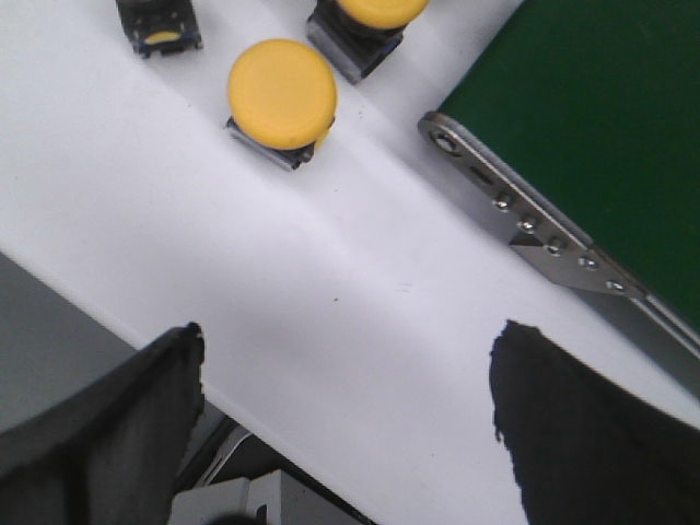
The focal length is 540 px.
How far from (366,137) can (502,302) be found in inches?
4.41

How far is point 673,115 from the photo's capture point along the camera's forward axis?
0.220 meters

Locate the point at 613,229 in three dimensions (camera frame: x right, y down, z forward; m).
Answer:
(0.104, -0.004, 0.215)

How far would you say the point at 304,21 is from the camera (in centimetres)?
26.5

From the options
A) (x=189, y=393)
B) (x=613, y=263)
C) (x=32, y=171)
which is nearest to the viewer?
(x=189, y=393)

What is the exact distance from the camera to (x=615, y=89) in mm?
216

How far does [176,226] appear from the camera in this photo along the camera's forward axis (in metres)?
0.255

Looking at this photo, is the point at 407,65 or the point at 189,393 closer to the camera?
the point at 189,393

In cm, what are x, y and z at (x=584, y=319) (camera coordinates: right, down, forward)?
(12.6, 4.3, 29.3)

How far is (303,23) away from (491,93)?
109 mm

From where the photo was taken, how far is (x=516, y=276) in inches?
11.26

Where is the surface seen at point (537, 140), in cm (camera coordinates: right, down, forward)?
(7.2, -3.9, 21.0)

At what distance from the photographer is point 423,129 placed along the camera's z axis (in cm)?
21.8

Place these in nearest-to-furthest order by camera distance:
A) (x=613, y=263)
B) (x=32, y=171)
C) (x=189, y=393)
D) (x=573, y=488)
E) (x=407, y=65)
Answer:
(x=573, y=488) < (x=189, y=393) < (x=613, y=263) < (x=32, y=171) < (x=407, y=65)

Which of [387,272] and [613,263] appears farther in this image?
[387,272]

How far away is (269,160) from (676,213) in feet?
0.586

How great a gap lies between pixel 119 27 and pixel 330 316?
168 millimetres

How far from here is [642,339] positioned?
300mm

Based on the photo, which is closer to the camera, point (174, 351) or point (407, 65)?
point (174, 351)

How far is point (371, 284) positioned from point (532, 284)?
8.7cm

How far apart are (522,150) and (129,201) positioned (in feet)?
0.573

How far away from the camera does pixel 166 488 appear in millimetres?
85

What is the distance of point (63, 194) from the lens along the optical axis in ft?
0.808
